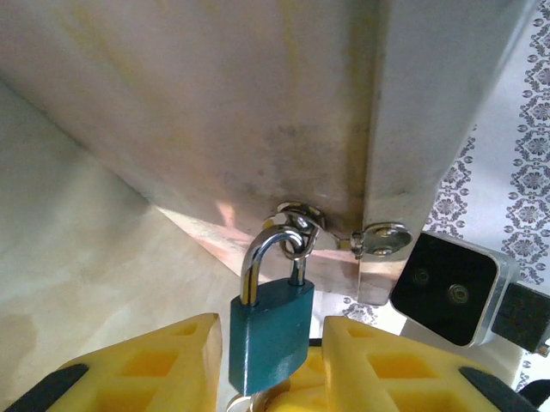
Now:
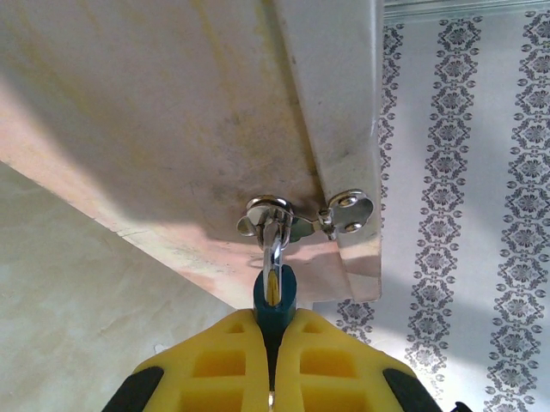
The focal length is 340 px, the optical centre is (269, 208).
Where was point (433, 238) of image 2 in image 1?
[440, 215]
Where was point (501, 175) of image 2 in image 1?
[508, 153]
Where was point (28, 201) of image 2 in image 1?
[142, 228]
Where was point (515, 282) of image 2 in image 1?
[517, 257]
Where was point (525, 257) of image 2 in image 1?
[528, 233]
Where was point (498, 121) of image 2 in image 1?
[507, 98]
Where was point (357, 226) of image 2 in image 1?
moved
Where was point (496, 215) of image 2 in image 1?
[501, 193]
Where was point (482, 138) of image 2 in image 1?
[490, 116]
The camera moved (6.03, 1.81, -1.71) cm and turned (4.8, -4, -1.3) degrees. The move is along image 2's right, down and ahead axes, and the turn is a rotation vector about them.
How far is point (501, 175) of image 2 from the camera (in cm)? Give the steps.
In image 1: (508, 153)
Lens distortion: small
Without the rotation = (508, 153) rotated by (-4.8, 4, 1.3) degrees = (544, 186)
Parallax in x = 544 − 501 = 43 px
Pixels from centre = 544 − 269 = 275 px
Depth = (focal length × move right − pixels from centre × move ahead) / parallax = (340 × 6.03 − 275 × (-1.71)) / 43 = (2050.2 − (-470.25)) / 43 = 2520.45 / 43 = 58.6 cm
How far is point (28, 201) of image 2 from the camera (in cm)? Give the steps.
In image 1: (142, 228)
Lens distortion: small
Without the rotation = (142, 228) rotated by (-4.8, 4, 1.3) degrees = (167, 253)
Parallax in x = 167 − 28 = 139 px
Pixels from centre = 167 − 269 = -102 px
Depth = (focal length × move right − pixels from centre × move ahead) / parallax = (340 × 6.03 − (-102) × (-1.71)) / 139 = (2050.2 − 174.42) / 139 = 1875.78 / 139 = 13.5 cm
